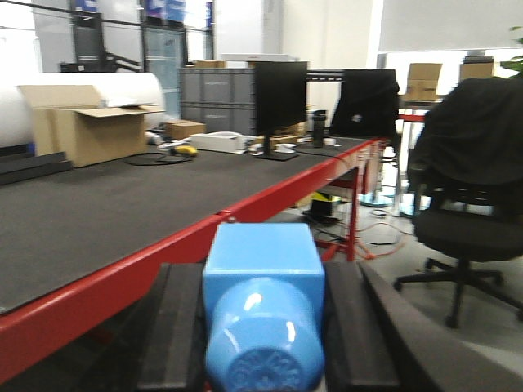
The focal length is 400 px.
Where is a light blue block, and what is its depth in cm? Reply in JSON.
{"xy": [263, 249], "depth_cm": 10.9}
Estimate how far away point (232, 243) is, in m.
0.113
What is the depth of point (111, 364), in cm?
7.6
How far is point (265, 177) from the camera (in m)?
1.537
